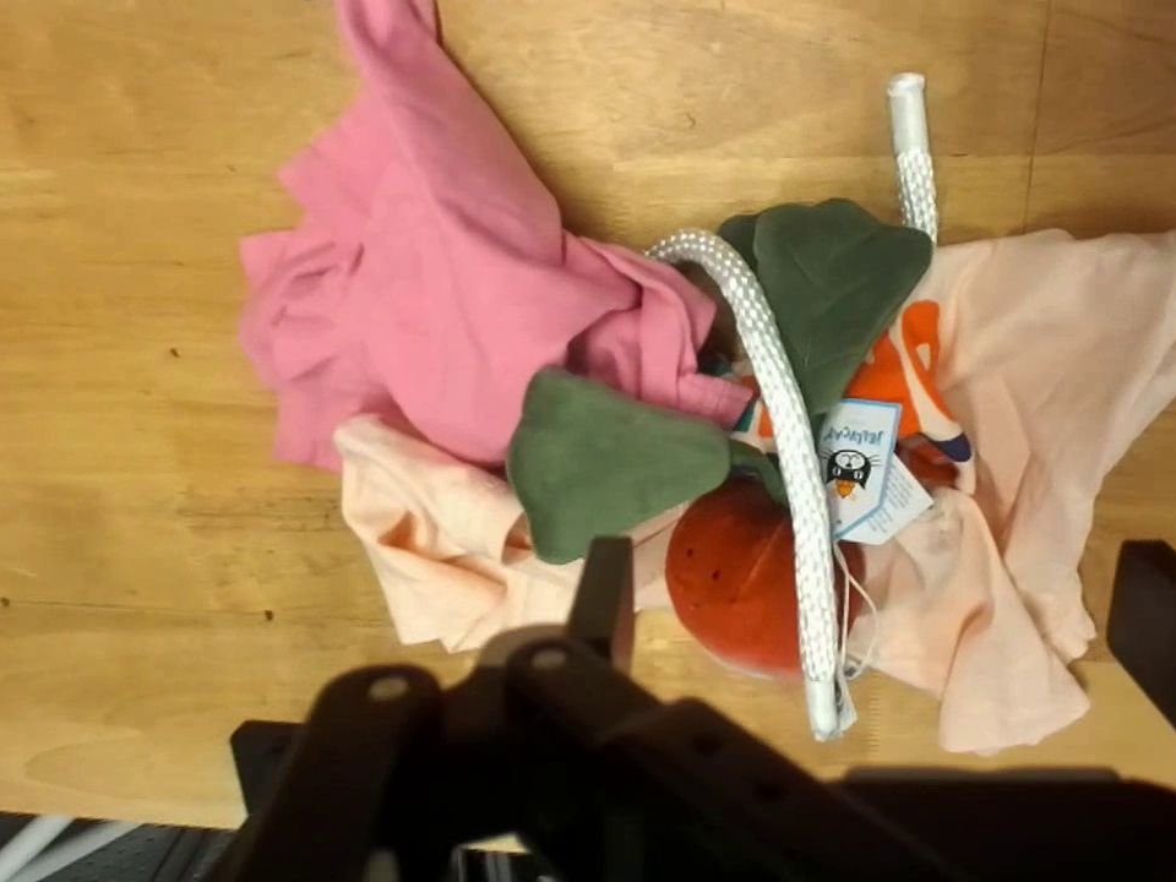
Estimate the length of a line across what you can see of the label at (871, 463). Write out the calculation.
Actual size ≈ 5.4 cm
Opposite edges: (861, 399), (885, 540)
Size in pixels = √((885 − 861)² + (540 − 399)²) = 143 px
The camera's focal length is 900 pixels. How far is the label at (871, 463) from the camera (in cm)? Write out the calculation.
Depth = focal length × actual size / size in pixels = 900 × 5.4 / 143 = 34.0 cm
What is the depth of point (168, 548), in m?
0.47
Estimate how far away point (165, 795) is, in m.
0.53
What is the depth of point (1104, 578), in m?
0.41
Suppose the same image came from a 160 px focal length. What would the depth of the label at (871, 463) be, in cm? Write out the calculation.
Depth = focal length × actual size / size in pixels = 160 × 5.4 / 143 = 6.0 cm
